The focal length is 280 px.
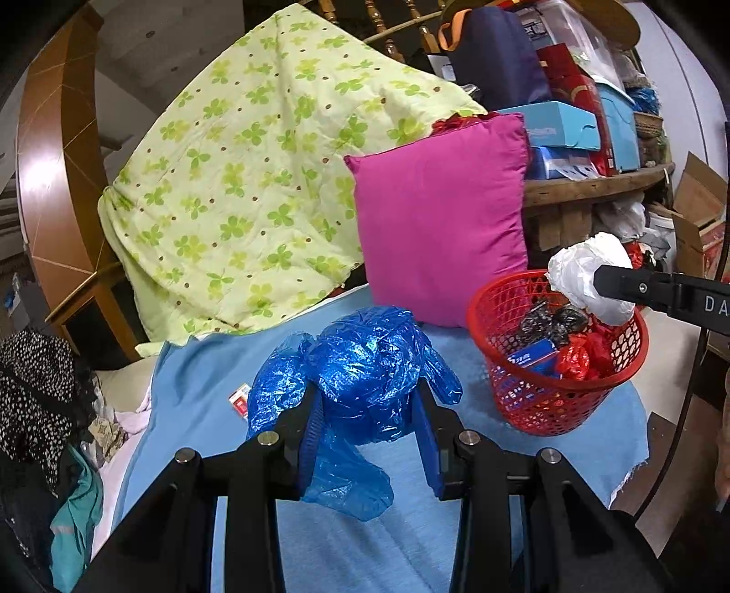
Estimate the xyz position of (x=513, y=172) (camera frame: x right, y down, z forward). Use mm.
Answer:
(215, -203, 325)

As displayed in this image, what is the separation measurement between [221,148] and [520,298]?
3.684 ft

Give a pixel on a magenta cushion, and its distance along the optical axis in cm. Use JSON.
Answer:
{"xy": [438, 219], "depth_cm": 41.6}

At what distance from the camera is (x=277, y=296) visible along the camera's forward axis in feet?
3.063

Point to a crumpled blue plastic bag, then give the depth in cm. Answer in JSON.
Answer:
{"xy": [361, 374], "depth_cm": 10.9}

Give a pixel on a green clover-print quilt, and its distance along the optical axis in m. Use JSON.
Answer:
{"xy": [256, 192], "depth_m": 0.950}

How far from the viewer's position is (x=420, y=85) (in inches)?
22.49

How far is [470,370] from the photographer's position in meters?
0.423

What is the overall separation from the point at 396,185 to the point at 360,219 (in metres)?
0.124

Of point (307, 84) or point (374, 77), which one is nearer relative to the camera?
point (374, 77)

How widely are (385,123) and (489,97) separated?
0.302m

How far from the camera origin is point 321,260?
97.8 cm

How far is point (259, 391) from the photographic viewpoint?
122mm

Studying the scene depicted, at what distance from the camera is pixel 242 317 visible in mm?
903

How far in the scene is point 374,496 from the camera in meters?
0.117

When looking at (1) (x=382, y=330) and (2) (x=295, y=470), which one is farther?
(1) (x=382, y=330)

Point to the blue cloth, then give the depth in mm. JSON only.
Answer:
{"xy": [426, 540], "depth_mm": 219}

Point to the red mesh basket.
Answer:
[548,411]

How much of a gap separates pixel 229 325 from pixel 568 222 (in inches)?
41.32

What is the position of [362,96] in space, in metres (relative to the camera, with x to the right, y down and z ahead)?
(-0.006, -0.603, 0.608)

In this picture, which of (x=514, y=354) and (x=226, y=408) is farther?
(x=226, y=408)

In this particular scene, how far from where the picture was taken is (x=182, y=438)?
45.8 centimetres
